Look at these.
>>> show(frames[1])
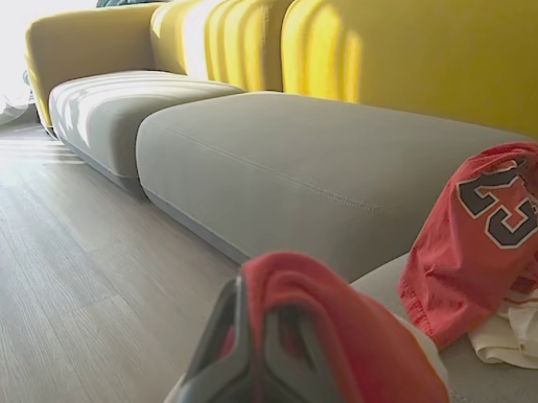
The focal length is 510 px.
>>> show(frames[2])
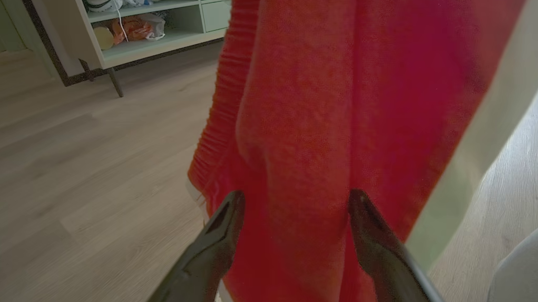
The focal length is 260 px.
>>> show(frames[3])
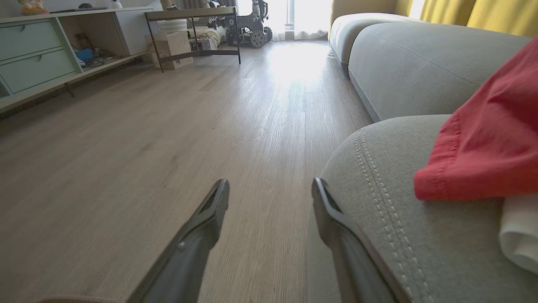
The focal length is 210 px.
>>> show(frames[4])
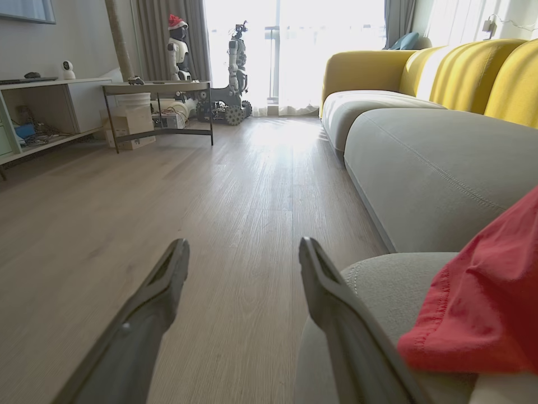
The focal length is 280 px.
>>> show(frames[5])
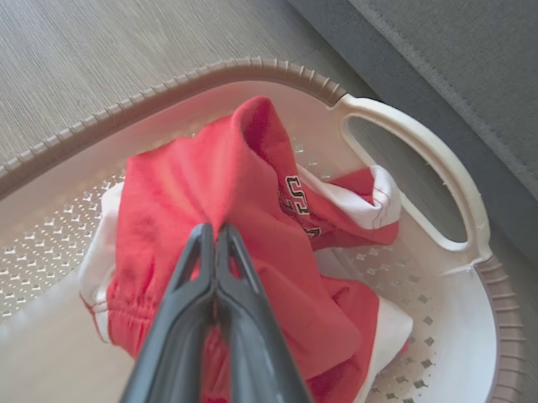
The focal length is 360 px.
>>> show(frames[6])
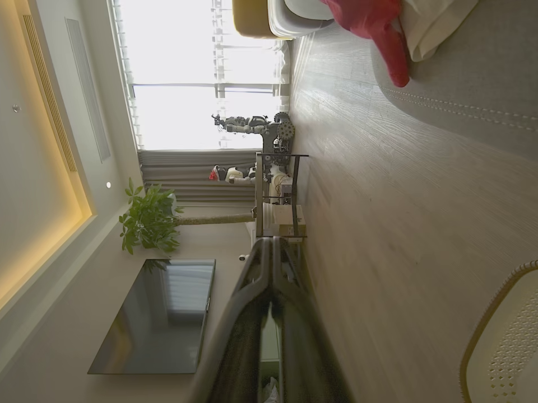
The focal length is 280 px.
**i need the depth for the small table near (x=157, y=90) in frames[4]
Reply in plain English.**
The range from the camera to the small table near (x=157, y=90) in frames[4] is 1.87 meters.

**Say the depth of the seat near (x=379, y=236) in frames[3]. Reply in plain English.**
The depth of the seat near (x=379, y=236) in frames[3] is 0.15 meters.

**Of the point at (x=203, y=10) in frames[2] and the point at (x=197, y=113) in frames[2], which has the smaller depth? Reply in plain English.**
Of the two, the point at (x=203, y=10) in frames[2] and the point at (x=197, y=113) in frames[2], the one nearest the camera is the point at (x=197, y=113) in frames[2].

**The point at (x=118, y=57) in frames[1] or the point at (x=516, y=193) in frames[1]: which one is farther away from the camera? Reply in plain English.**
Ranking the point at (x=118, y=57) in frames[1] and the point at (x=516, y=193) in frames[1] by depth, the farther comes out as the point at (x=118, y=57) in frames[1].

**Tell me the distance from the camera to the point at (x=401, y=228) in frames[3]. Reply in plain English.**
The point at (x=401, y=228) in frames[3] sits 0.14 meters from the camera.

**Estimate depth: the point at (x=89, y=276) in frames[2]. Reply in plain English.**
The point at (x=89, y=276) in frames[2] lies at roughly 0.59 meters from the camera.

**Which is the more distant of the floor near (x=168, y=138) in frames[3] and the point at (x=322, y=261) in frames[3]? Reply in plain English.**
As for the floor near (x=168, y=138) in frames[3] and the point at (x=322, y=261) in frames[3], the farther away is the floor near (x=168, y=138) in frames[3].

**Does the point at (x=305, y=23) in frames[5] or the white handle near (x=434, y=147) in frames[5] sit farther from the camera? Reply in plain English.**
Of the point at (x=305, y=23) in frames[5] and the white handle near (x=434, y=147) in frames[5], the more distant from the viewpoint is the point at (x=305, y=23) in frames[5].

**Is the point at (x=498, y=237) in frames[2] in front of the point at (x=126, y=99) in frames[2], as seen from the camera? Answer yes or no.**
Yes.

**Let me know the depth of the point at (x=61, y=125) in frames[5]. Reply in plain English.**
The range from the camera to the point at (x=61, y=125) in frames[5] is 0.30 meters.

